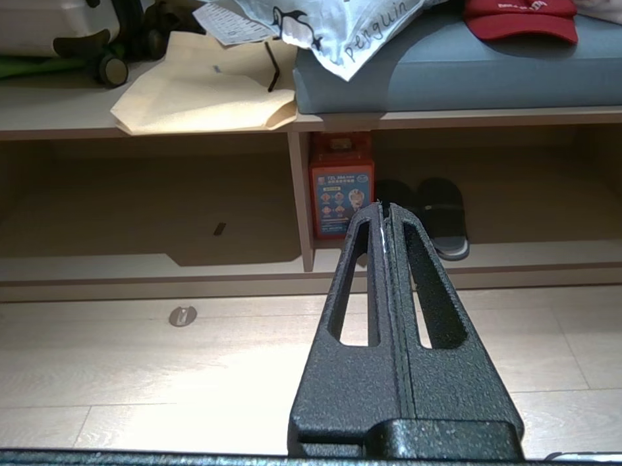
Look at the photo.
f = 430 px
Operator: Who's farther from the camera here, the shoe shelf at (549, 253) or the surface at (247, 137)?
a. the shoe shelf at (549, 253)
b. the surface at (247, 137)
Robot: b. the surface at (247, 137)
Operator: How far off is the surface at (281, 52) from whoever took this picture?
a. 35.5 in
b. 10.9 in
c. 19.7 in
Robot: a. 35.5 in
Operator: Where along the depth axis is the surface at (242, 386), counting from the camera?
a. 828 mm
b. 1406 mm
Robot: a. 828 mm
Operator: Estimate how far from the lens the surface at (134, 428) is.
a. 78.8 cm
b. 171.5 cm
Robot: a. 78.8 cm
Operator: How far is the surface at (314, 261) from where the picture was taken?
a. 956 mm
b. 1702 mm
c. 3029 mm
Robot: a. 956 mm
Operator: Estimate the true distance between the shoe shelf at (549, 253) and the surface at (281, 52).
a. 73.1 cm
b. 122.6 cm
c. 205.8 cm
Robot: a. 73.1 cm
